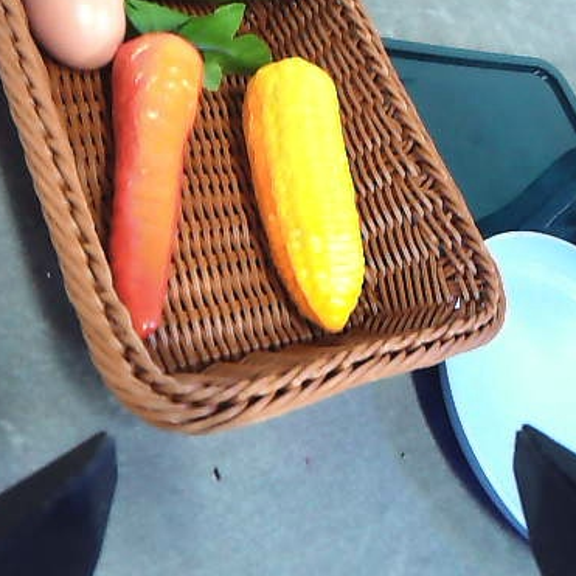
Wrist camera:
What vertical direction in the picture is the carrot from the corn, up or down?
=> up
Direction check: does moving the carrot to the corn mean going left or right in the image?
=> right
